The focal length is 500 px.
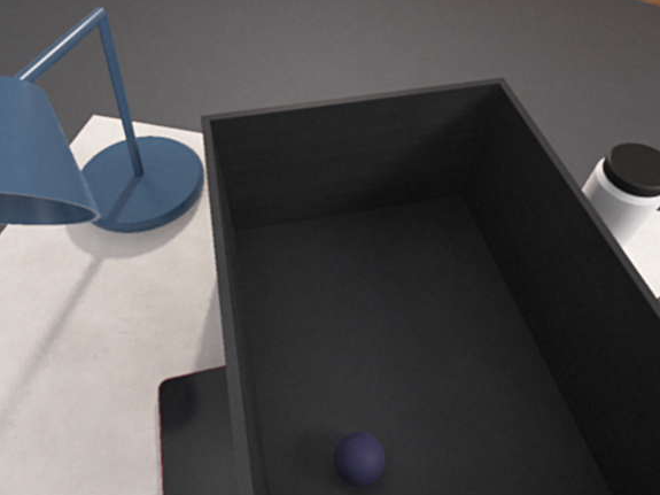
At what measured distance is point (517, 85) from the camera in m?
1.830

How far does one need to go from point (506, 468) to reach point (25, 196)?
1.516 ft

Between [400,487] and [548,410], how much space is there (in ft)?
0.521

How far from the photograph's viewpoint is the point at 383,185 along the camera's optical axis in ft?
1.915

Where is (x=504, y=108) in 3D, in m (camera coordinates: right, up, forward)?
(0.172, 0.137, 0.495)

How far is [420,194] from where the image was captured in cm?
61.2

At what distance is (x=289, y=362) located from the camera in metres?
0.499

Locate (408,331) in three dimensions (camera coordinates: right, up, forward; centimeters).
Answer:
(8.0, -8.6, 52.1)

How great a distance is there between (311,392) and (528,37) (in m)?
2.001

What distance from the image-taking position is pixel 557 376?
1.594 feet

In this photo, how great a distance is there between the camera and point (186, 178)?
620mm

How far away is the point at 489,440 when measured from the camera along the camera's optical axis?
0.459 meters

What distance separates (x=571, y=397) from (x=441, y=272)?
0.176 metres

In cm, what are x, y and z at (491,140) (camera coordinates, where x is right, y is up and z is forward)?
(17.1, 11.3, 53.1)

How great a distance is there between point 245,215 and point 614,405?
400 mm

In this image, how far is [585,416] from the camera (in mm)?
451

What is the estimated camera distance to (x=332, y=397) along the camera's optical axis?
479 mm
